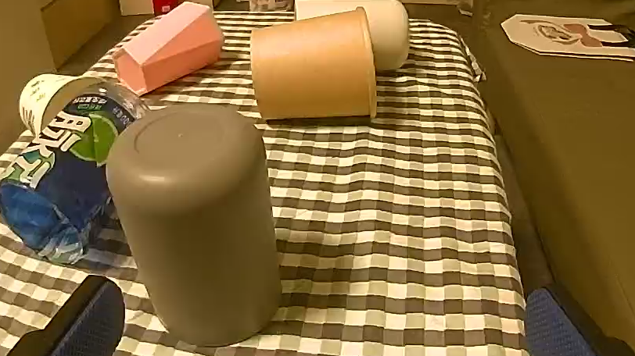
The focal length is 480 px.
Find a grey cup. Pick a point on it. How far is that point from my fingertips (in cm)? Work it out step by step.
Where the fingertips would meet: pixel (330, 275), depth ~ 12.9 cm
Grey cup: pixel (199, 224), depth ~ 17.7 cm
Forward = object depth - fingertip depth = 17.7 - 12.9 = 4.8 cm
Right of the fingertips ~ -4.9 cm
Down from the fingertips ~ -0.5 cm
Total distance = sqrt(forward**2 + right**2 + down**2) = sqrt(4.8**2 + (-4.9)**2 + (-0.5)**2) = 6.9 cm
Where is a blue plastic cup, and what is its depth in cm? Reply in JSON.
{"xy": [62, 177], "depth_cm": 23.5}
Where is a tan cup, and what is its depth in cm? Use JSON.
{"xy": [316, 76], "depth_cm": 34.3}
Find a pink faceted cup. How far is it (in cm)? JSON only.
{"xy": [171, 48], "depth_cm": 41.4}
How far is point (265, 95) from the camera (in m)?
0.352
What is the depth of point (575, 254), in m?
0.583
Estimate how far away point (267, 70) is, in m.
0.343
